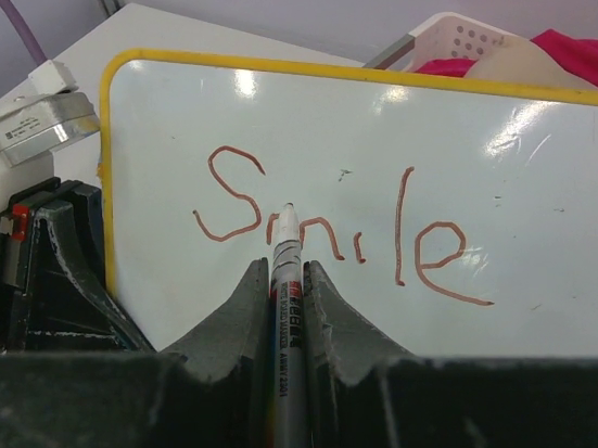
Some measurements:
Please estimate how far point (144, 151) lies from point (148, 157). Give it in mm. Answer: About 4 mm.
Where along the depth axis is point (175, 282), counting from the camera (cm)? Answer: About 27.7 cm.
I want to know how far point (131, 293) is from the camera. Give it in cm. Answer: About 28.6 cm.
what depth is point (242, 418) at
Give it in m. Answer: About 0.069 m.
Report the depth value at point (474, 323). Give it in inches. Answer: About 9.3 in.
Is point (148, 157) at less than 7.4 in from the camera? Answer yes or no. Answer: No.
